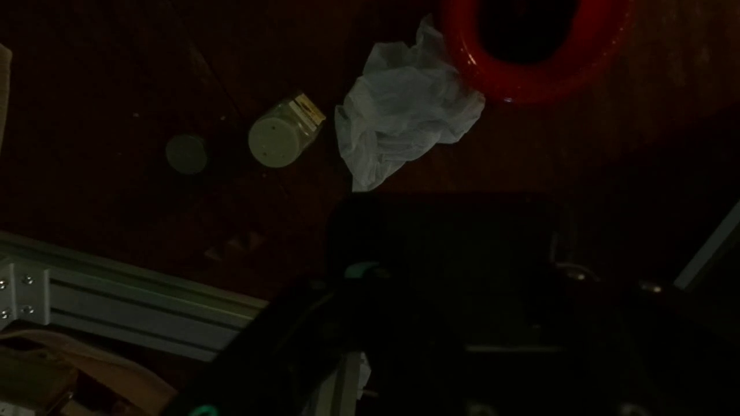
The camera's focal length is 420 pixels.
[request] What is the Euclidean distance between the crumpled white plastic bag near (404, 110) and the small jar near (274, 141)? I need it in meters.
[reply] 0.139 m
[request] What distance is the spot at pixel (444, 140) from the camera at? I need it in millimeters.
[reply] 423 mm
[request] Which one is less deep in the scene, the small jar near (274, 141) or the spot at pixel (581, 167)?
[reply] The small jar near (274, 141)
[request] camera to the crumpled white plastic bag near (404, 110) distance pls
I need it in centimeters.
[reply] 40.7 cm
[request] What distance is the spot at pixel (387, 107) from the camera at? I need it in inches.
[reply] 16.0 in
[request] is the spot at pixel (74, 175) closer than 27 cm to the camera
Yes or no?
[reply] No
